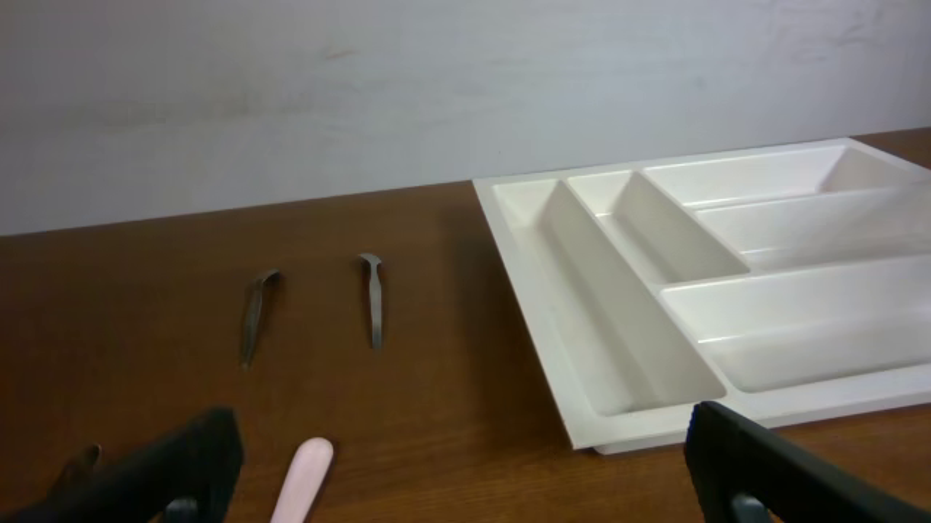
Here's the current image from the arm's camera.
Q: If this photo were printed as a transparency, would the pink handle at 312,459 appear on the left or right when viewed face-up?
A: left
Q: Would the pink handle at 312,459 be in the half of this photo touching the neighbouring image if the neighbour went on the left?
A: yes
